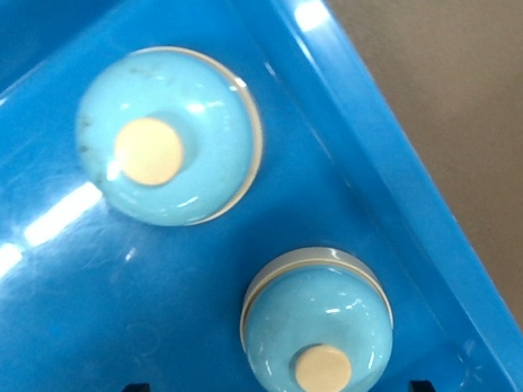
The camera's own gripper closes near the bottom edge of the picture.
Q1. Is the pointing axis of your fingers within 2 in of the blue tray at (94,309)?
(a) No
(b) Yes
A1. (a) No

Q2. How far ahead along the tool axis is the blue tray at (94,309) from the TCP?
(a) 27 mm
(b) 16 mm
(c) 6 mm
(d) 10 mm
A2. (a) 27 mm

